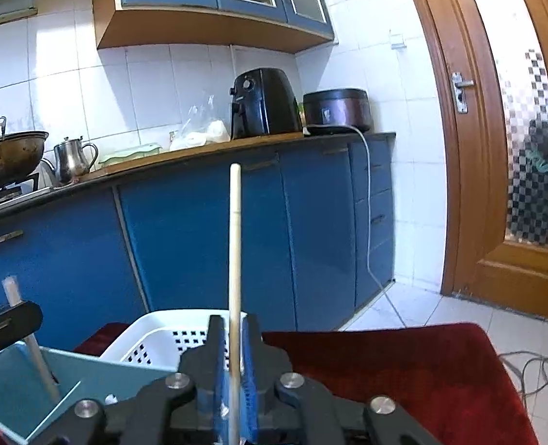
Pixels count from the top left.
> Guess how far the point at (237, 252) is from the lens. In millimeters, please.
Approximately 133 mm
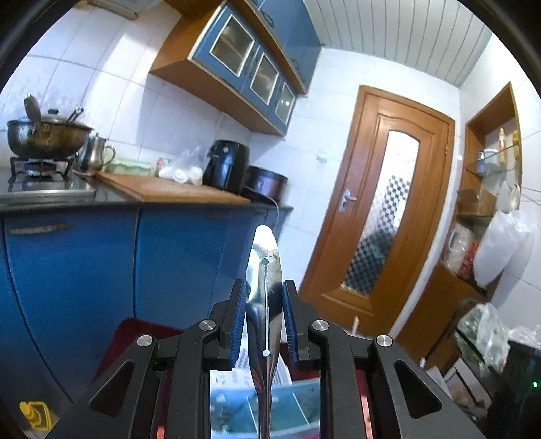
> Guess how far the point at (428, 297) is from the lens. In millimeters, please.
Approximately 1042 mm
